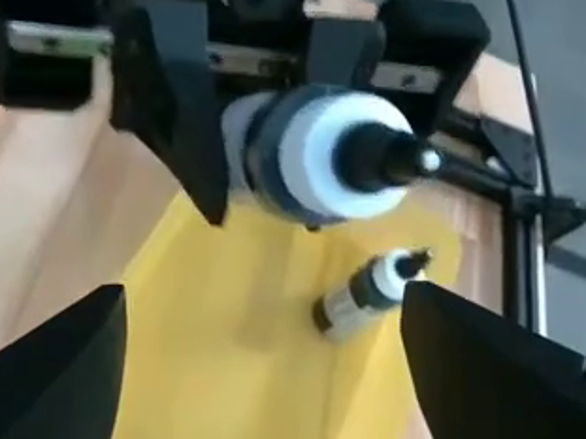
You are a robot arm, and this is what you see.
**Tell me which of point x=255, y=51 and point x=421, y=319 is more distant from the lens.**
Point x=255, y=51

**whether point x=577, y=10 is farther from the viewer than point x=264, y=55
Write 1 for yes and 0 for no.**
1

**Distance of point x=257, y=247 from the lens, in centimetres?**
About 46.0 cm

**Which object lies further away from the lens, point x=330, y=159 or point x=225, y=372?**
Point x=225, y=372

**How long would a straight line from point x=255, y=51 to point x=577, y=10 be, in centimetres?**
About 261.7 cm

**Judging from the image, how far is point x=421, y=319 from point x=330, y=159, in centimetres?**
About 4.2 cm

